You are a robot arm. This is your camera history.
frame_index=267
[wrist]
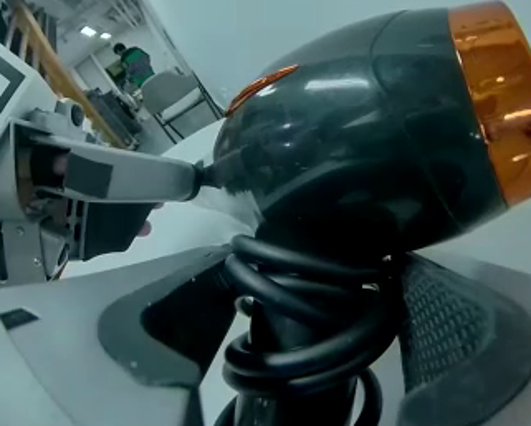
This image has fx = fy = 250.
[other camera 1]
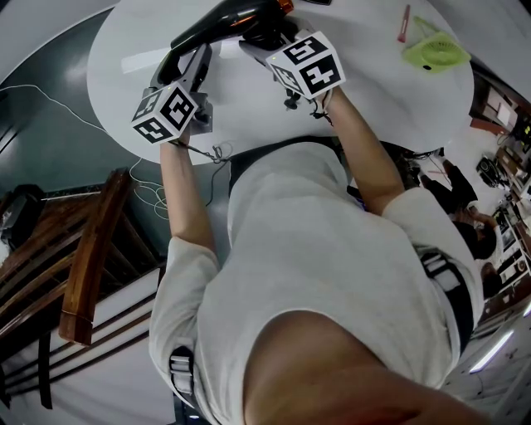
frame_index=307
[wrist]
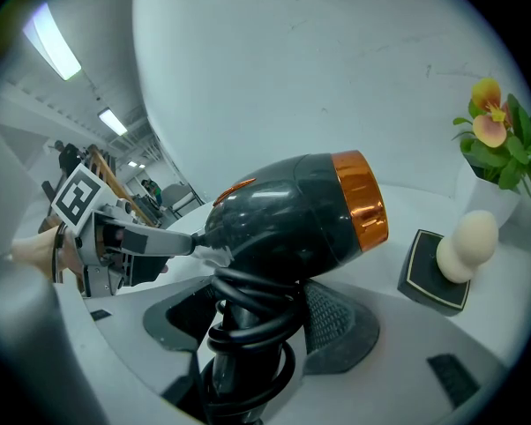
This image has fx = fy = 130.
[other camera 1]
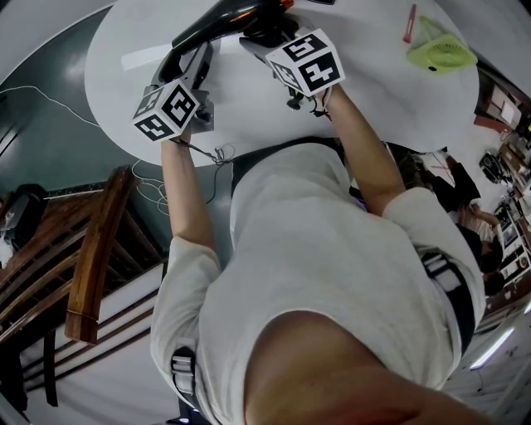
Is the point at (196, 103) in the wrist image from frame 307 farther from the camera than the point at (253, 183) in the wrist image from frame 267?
yep
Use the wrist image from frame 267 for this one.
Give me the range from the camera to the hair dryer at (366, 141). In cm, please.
~6.1 cm
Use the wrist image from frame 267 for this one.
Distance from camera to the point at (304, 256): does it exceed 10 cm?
nope
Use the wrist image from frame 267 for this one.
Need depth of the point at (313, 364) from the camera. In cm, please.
~7.7 cm
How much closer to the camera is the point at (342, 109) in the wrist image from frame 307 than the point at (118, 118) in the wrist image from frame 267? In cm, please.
284.1 cm
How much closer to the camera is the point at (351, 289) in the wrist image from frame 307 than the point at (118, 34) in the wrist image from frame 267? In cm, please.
340.8 cm
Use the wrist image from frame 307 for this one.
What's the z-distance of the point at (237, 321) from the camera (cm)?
~6.8 cm
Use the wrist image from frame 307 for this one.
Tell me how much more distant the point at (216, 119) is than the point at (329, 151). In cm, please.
~17.6 cm
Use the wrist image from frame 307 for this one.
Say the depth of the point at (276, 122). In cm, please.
~24.7 cm
